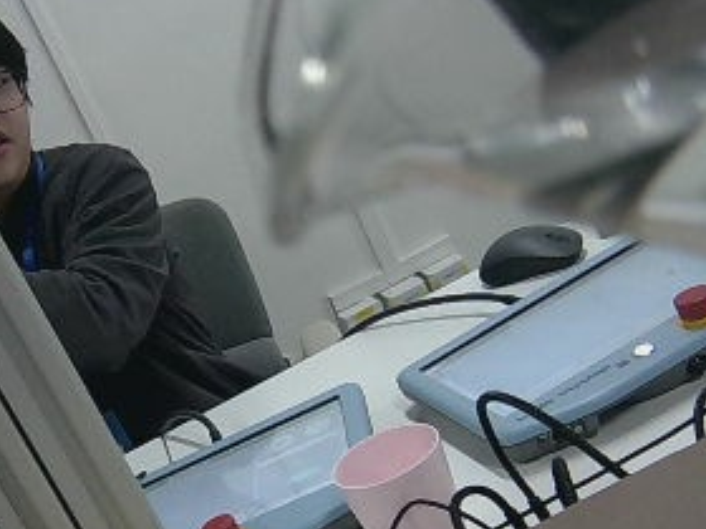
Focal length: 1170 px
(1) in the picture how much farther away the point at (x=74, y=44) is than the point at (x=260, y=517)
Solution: 143.3 centimeters.
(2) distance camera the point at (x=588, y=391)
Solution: 85.7 centimeters.
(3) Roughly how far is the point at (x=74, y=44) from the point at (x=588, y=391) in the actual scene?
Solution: 170.4 centimeters.
